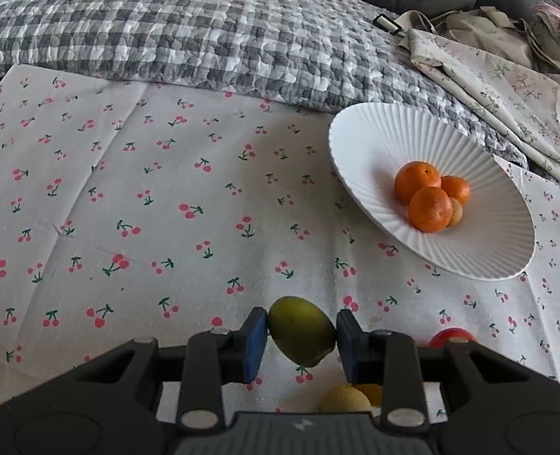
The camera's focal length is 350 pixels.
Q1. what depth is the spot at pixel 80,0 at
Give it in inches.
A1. approx. 12.1 in

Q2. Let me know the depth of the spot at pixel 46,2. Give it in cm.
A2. approx. 30.1 cm

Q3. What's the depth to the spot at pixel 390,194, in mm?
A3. approx. 292 mm

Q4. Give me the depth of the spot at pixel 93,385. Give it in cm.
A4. approx. 6.6 cm

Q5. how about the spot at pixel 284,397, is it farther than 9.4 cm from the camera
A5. yes

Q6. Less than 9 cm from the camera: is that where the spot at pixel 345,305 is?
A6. no

